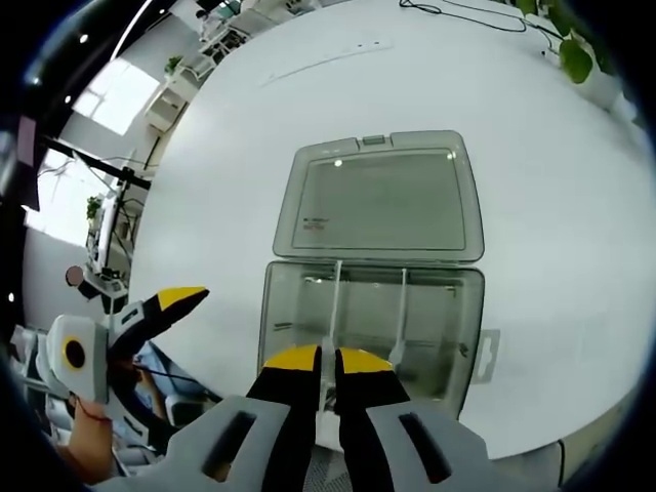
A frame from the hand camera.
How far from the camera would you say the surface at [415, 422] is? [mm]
49 mm
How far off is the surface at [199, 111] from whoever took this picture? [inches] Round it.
19 in
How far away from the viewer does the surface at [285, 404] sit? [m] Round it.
0.06 m
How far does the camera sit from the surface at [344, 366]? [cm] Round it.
9 cm
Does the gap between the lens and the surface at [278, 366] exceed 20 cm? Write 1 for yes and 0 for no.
0
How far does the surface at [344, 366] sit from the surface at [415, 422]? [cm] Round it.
4 cm
